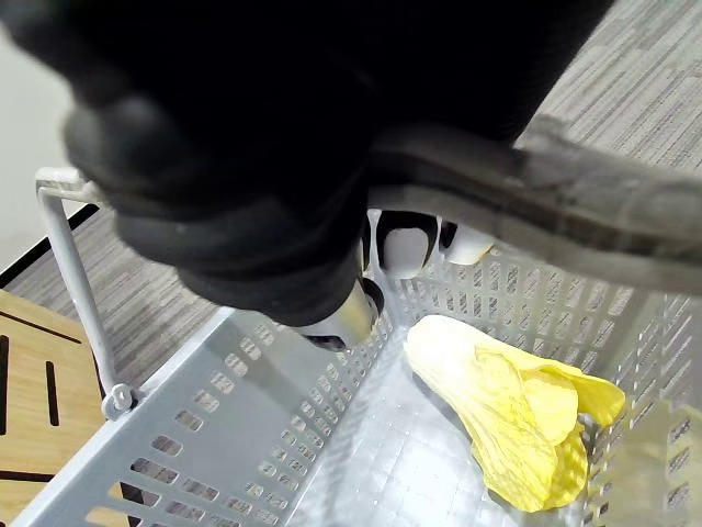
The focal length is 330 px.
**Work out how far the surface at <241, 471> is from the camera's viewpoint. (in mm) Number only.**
238

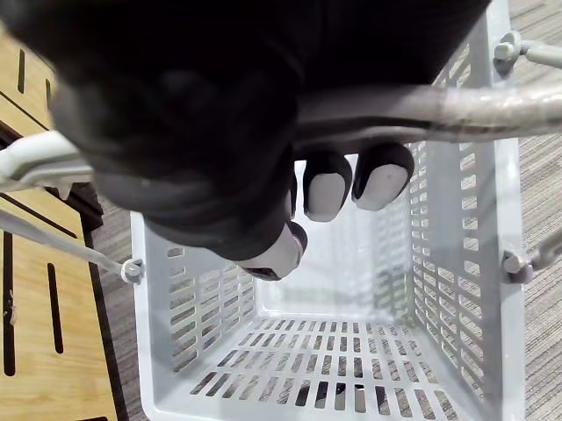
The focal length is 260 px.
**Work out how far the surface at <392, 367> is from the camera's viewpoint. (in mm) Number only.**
240

